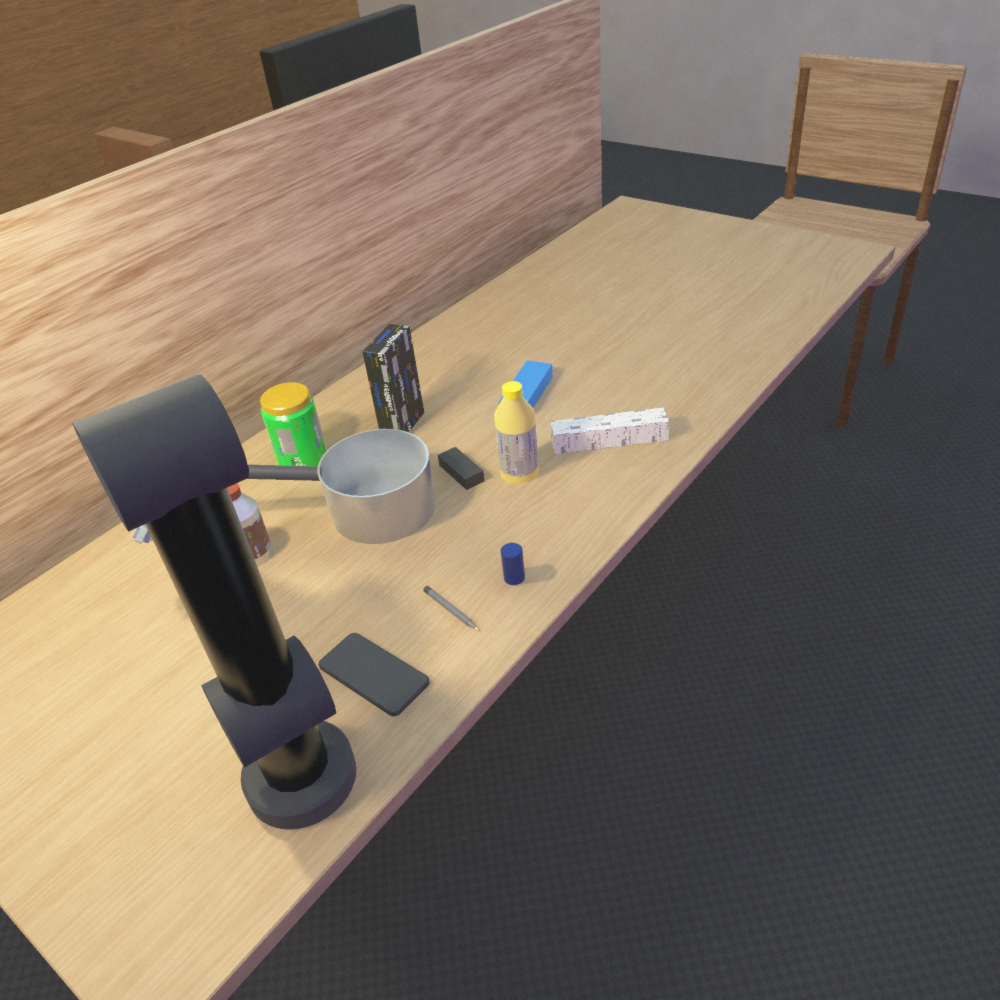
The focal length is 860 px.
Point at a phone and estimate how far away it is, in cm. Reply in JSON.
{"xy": [374, 674], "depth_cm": 110.6}
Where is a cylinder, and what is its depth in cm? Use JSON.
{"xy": [512, 563], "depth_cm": 118.9}
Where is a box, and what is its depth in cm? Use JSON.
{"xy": [394, 378], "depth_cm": 144.2}
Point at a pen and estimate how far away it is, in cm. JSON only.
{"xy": [449, 607], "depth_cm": 118.3}
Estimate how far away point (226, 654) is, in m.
0.81
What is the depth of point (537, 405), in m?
1.56
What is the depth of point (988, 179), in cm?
353.1
